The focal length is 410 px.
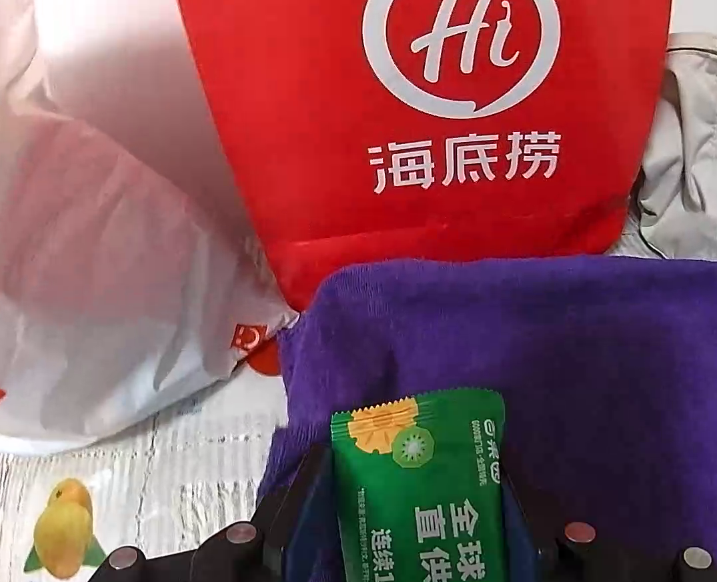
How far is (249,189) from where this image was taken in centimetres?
19.8

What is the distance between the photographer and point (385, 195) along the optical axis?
203 mm

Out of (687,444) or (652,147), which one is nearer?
(687,444)

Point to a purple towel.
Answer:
(615,387)

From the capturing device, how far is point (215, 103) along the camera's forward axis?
16.3 centimetres

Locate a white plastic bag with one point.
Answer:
(35, 207)

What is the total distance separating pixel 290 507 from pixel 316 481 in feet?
0.040

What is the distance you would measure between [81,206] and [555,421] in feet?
0.777

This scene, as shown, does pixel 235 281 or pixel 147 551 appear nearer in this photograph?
pixel 147 551

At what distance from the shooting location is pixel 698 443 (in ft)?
0.484

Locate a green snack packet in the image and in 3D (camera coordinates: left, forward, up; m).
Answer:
(439, 561), at (-0.017, 0.079, -0.062)

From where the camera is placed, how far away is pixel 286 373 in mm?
217

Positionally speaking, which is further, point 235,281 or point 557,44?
point 235,281

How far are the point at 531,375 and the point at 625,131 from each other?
5.72 inches

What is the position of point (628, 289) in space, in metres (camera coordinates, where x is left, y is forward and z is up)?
(-0.159, 0.206, 0.006)

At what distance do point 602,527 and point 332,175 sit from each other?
206 millimetres

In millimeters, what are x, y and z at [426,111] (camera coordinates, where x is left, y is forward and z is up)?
(-28, 171, 82)

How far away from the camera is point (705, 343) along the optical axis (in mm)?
187

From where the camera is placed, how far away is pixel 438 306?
21.5cm

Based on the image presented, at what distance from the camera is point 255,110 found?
0.549 ft
